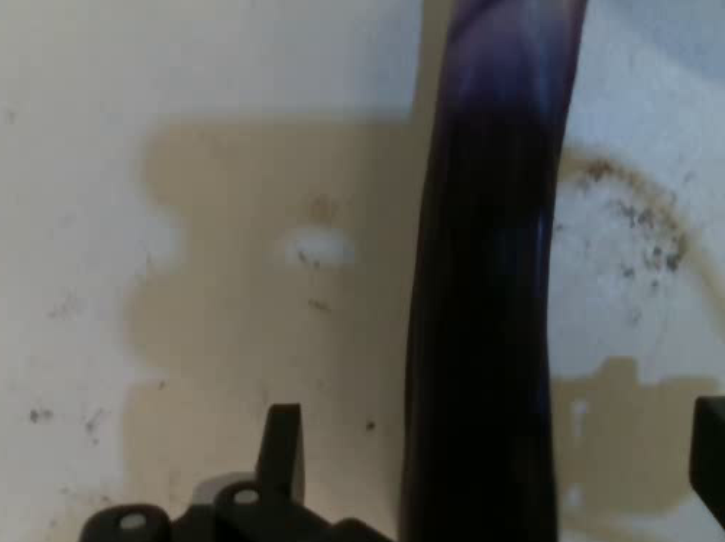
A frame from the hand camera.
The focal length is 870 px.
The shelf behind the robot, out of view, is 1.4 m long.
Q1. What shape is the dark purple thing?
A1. It is long and roughly cylindrical, with a slight curve.

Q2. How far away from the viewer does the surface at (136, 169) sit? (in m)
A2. 0.23 m.

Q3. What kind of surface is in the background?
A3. A pale, stained surface with dark specks

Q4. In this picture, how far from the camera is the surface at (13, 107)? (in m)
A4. 0.23 m.

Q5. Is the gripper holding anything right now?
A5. No, its fingers are apart and don't appear to be gripping anything.

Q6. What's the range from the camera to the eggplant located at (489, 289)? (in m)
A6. 0.18 m.

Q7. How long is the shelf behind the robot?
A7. 1.4 m

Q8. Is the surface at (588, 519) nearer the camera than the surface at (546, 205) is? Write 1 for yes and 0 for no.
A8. 0

